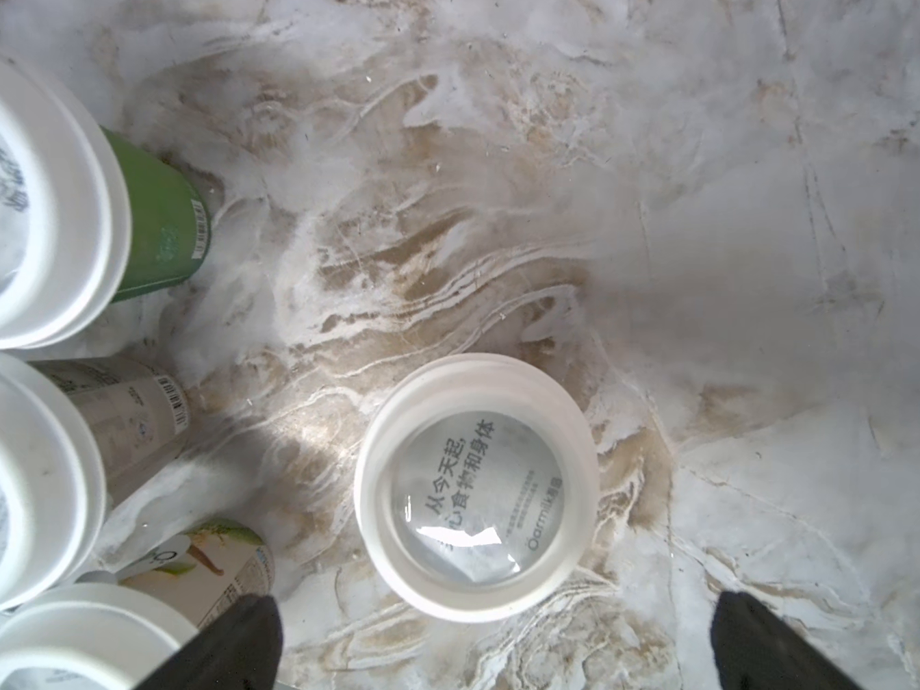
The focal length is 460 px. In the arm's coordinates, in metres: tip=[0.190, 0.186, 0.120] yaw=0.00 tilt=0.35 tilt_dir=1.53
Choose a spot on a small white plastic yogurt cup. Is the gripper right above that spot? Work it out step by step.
Small white plastic yogurt cup: pixel (478, 469)
Spot straight below the gripper: (499, 533)
Offset right in the picture ≈ -0.006 m
Offset up in the picture ≈ 0.018 m
Picture right, in the arm's axes = (cos(yaw), sin(yaw)) = (cos(0.00), sin(0.00)) = (1.000, 0.000)
Picture up, in the arm's axes = (-sin(yaw), cos(yaw)) = (0.000, 1.000)
Move = offset right * picture right + offset up * picture up = -0.006 * (1.000, 0.000) + 0.018 * (0.000, 1.000) = (-0.006, 0.018) m
New position = tip + move = (0.190, 0.186) + (-0.006, 0.018) = (0.184, 0.204) m
Distance to move = sqrt((-0.006)^2 + 0.018^2) = 0.019 m
Lined up (within 0.02 m)? 0.019 < 0.02, so yes
